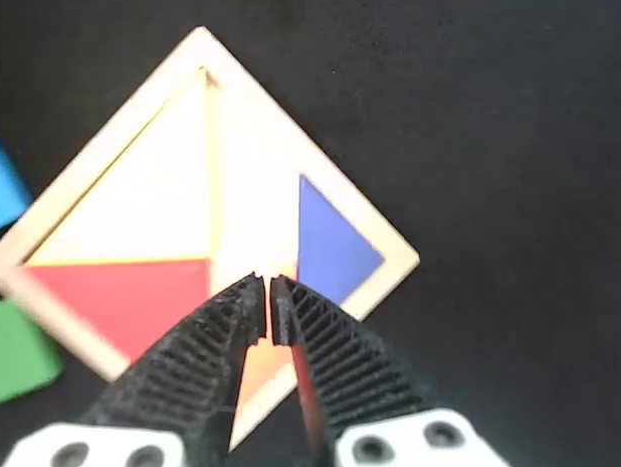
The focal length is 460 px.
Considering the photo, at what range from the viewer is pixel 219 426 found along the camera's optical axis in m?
0.088

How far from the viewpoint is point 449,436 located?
79 mm

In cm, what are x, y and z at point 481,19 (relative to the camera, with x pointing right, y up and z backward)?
(6.5, 8.1, -17.5)

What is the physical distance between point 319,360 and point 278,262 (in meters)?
0.086

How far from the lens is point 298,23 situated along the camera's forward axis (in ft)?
0.559

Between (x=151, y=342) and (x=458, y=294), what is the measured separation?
0.125 metres

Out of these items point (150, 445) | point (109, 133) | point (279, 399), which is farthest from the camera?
point (279, 399)

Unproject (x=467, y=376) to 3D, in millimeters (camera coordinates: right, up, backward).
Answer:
(67, -61, -197)

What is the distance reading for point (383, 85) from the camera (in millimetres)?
176

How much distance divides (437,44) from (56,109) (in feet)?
0.477

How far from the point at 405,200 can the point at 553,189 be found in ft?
0.198

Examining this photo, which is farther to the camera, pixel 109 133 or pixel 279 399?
pixel 279 399

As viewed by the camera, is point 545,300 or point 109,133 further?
point 545,300

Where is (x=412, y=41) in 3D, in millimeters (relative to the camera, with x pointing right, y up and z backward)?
(39, 73, -174)

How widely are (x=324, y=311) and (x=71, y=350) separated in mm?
122

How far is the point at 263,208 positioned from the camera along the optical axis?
0.584ft

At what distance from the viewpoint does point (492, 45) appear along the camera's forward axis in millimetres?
177

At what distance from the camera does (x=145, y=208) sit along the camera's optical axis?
0.564 ft

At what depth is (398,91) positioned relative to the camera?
0.579 ft

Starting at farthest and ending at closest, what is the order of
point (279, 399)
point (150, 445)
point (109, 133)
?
point (279, 399) > point (109, 133) > point (150, 445)

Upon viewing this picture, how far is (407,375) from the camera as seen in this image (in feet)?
0.303

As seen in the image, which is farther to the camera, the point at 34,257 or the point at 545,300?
the point at 545,300

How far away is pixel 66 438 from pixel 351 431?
1.82 inches
